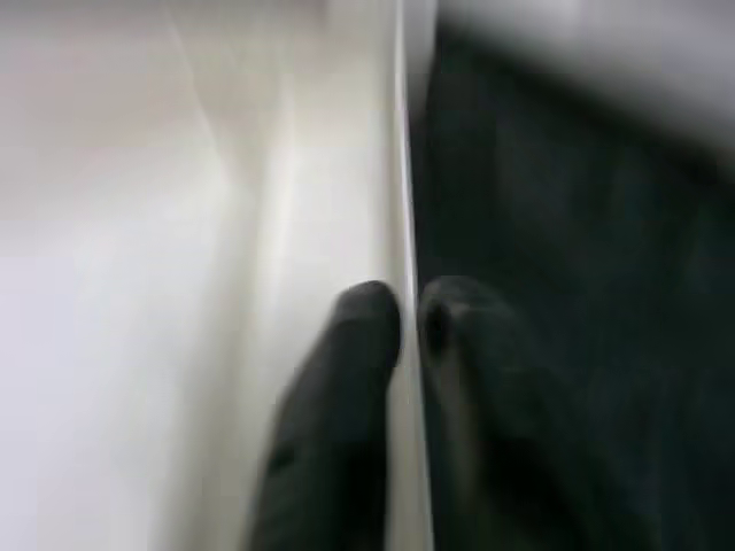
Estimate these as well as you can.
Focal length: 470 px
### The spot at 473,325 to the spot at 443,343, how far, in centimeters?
Roughly 0.7 centimeters

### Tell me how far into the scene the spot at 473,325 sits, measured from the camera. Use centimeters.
Roughly 7.0 centimeters

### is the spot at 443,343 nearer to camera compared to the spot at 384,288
Yes

